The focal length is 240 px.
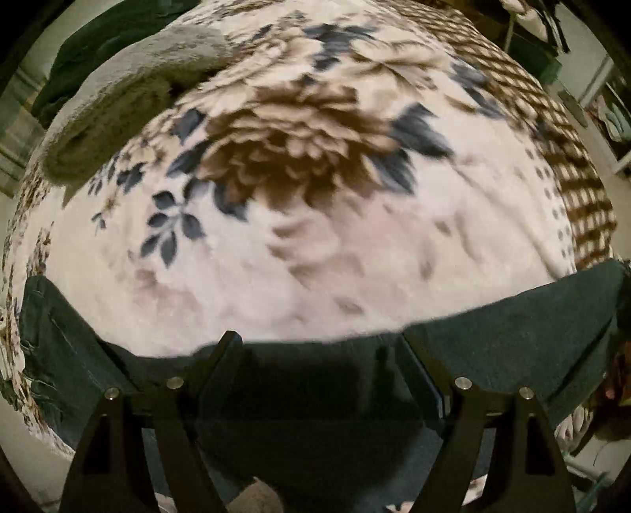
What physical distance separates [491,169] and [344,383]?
17.8 centimetres

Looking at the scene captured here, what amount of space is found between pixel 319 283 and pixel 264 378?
0.229 feet

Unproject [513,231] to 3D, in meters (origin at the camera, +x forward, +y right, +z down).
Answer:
(0.124, 0.136, -0.025)

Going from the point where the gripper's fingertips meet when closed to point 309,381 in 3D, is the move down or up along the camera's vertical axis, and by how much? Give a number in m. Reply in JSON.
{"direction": "down", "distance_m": 0.034}

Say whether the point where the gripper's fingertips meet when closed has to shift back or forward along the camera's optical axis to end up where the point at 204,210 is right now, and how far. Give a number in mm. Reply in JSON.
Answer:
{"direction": "forward", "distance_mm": 24}

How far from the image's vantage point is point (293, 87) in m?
0.162

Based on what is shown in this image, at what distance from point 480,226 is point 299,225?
0.385ft

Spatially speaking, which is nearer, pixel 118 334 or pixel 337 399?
pixel 337 399

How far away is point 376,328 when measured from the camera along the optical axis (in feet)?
0.433

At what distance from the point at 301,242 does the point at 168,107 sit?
22.7 cm

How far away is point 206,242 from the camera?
0.498ft

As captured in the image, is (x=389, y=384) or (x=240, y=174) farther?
(x=240, y=174)

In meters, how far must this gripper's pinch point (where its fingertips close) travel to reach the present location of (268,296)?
0.035

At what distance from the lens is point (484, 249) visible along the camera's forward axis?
12.7 centimetres

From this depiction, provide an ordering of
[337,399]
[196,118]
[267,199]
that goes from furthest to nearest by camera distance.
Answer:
[196,118], [267,199], [337,399]

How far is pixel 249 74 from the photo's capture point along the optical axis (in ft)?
0.577

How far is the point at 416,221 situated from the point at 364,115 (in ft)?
0.289

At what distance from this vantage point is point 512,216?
4.93 inches

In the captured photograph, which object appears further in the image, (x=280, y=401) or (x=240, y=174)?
(x=240, y=174)

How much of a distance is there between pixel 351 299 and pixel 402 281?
0.031 m

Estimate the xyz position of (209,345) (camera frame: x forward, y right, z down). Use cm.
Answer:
(14.6, -7.2, 5.3)

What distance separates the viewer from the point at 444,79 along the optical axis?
0.478ft

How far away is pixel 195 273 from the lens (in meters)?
0.151

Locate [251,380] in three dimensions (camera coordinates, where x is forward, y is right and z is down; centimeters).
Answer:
(13.8, -4.2, 7.2)

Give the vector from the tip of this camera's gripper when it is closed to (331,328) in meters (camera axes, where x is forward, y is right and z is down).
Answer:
(0.005, 0.009, 0.001)

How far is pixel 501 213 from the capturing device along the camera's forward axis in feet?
0.416

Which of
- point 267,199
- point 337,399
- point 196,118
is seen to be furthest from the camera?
point 196,118
